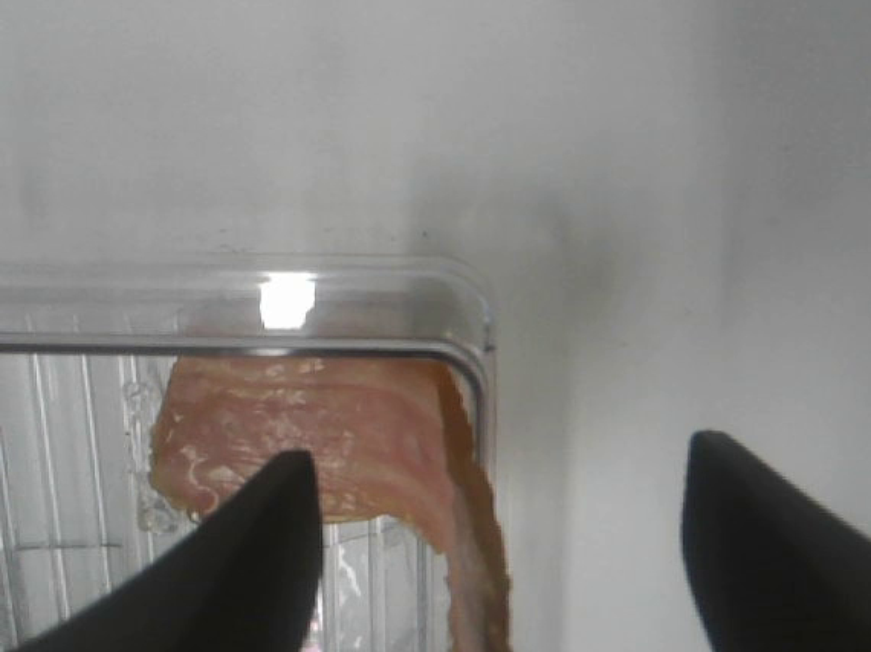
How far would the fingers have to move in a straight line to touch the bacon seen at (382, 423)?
Approx. 4.9 centimetres
